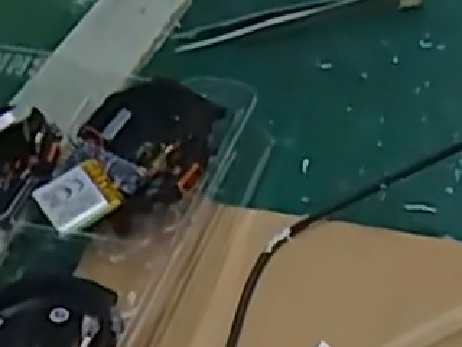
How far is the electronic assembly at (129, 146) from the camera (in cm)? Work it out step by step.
Opposite edges: (173, 80), (59, 235)
Physical size ~ 6.5 cm
Size in the image = sqrt((173 - 59)**2 + (235 - 80)**2) = 192 px
Focal length ~ 880 px
Depth = focal length * physical size / size in the image = 880 * 6.5 / 192 = 29.8 cm
